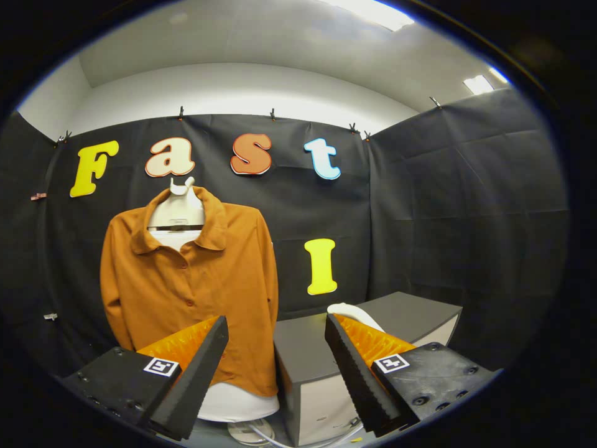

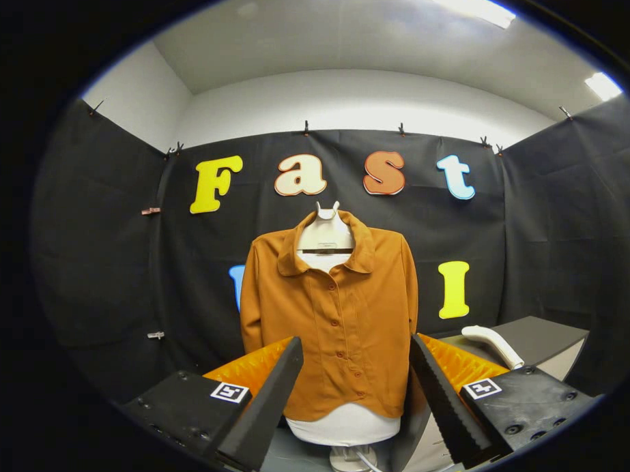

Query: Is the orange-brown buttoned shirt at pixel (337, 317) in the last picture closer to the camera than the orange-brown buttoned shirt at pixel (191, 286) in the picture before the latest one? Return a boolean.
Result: False
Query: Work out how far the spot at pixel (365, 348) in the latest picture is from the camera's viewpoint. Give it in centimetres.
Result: 45.5 centimeters
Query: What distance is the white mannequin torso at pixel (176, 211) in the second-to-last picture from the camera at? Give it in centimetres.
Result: 41.4 centimeters
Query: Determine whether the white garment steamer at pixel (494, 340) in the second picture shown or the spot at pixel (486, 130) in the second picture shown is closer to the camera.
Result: The white garment steamer at pixel (494, 340) in the second picture shown
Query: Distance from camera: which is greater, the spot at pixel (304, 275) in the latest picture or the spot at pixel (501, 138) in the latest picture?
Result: The spot at pixel (501, 138) in the latest picture
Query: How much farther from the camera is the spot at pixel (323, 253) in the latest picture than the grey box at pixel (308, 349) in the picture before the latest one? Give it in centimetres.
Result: 15.2 centimeters
